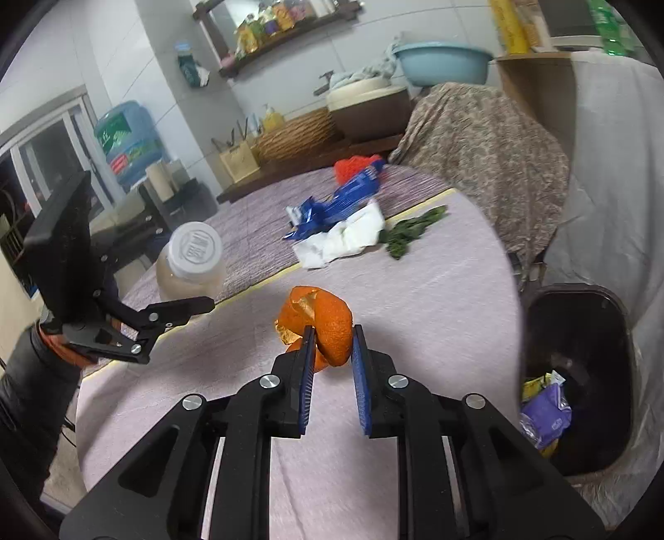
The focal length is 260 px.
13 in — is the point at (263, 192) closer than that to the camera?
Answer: No
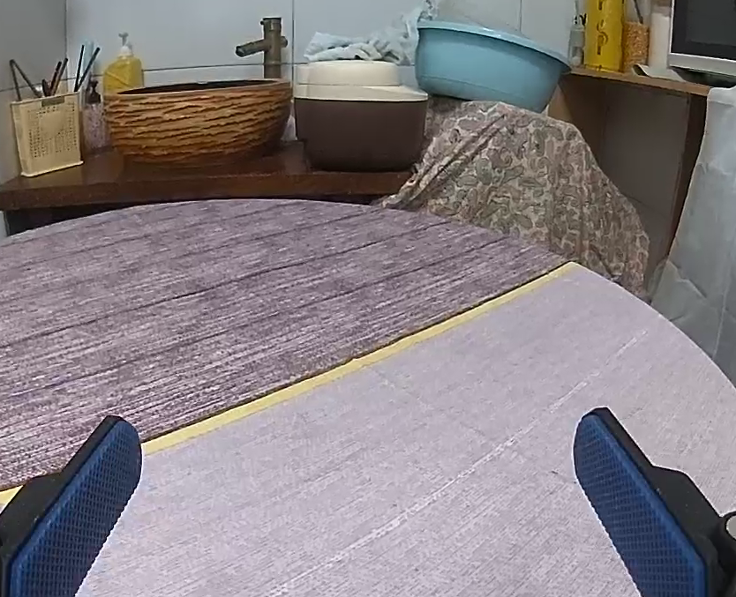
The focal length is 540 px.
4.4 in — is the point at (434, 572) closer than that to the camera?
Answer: No
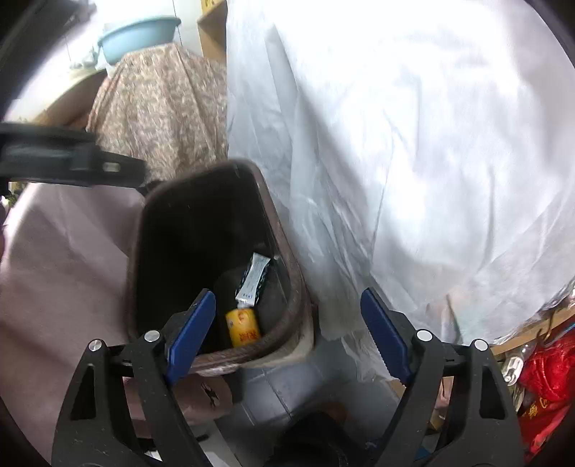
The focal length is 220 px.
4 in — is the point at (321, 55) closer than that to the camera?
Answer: No
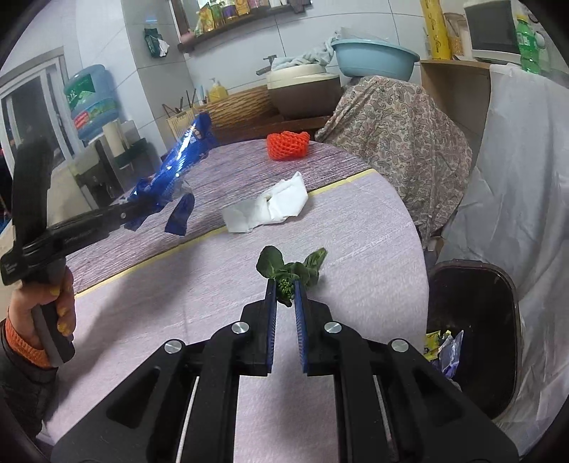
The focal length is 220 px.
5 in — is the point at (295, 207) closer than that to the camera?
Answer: No
